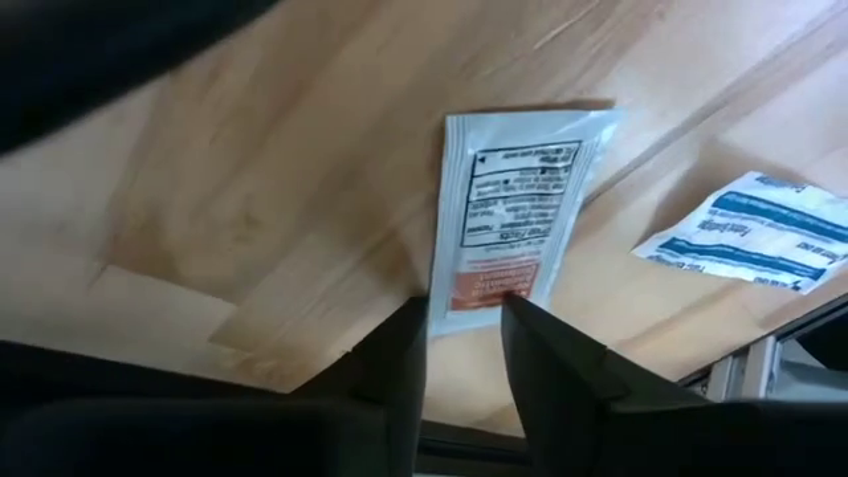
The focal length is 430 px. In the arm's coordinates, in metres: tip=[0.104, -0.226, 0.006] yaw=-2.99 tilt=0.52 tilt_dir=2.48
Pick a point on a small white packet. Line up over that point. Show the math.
Small white packet: at (522, 157)
Spot straight below the gripper: (466, 317)
Offset right in the image: about 0.002 m
Offset up in the image: about 0.051 m
Image right, in the arm's axes = (cos(yaw), sin(yaw)) = (cos(-2.99), sin(-2.99)) = (-0.989, -0.151)
Image up, in the arm's axes = (-sin(yaw), cos(yaw)) = (0.151, -0.989)
Move = offset right * image right + offset up * image up = 0.002 * (-0.989, -0.151) + 0.051 * (0.151, -0.989) = (0.006, -0.051) m
New position = tip + move = (0.104, -0.226) + (0.006, -0.051) = (0.110, -0.277) m
Distance to move = sqrt(0.006^2 + (-0.051)^2) = 0.051 m
Lined up before moving (within 0.02 m)? 0.051 >= 0.02, so no
